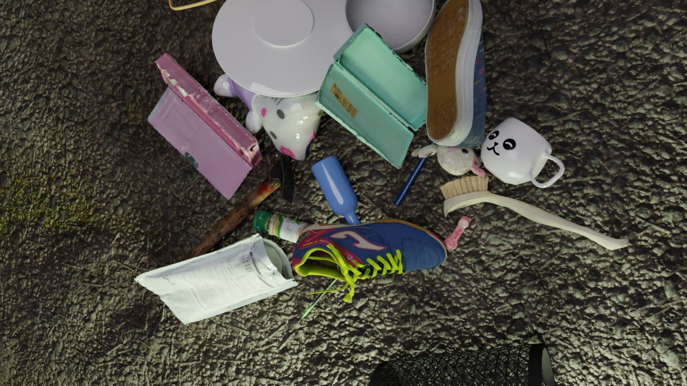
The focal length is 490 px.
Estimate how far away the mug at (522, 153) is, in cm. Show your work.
Edge pixels: (492, 130), (549, 186)
Actual size: about 11.2 cm
Apparent size = sqrt((549 - 492)^2 + (186 - 130)^2) = 80 px
Depth = focal length * actual size / apparent size = 490 * 11.2 / 80 = 68.6 cm
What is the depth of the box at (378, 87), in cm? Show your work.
Edge pixels: (334, 54), (422, 125)
Actual size: about 16.5 cm
Apparent size = sqrt((422 - 334)^2 + (125 - 54)^2) = 113 px
Depth = focal length * actual size / apparent size = 490 * 16.5 / 113 = 71.5 cm
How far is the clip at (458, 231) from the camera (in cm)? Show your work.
Edge pixels: (469, 217), (446, 248)
Actual size: about 6.1 cm
Apparent size = sqrt((469 - 446)^2 + (248 - 217)^2) = 39 px
Depth = focal length * actual size / apparent size = 490 * 6.1 / 39 = 76.6 cm
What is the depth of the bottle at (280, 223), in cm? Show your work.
Edge pixels: (253, 218), (300, 232)
Actual size: about 8.5 cm
Apparent size = sqrt((300 - 253)^2 + (232 - 218)^2) = 49 px
Depth = focal length * actual size / apparent size = 490 * 8.5 / 49 = 85.0 cm
